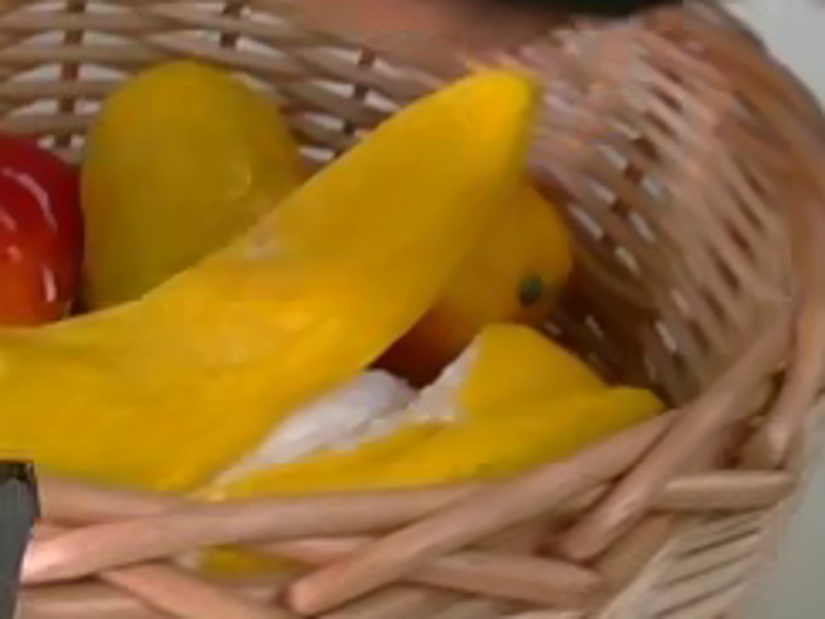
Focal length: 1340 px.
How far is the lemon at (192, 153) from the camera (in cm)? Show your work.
True span ≈ 4.5 cm
Edge pixels: (86, 216), (276, 105)
Span in pixels = sqrt((276 - 86)^2 + (216 - 105)^2) = 220 px
Depth = focal length * true span / span in pixels = 1340 * 4.5 / 220 = 27.4 cm
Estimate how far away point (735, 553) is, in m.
0.17
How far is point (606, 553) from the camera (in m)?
0.15
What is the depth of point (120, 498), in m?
0.14
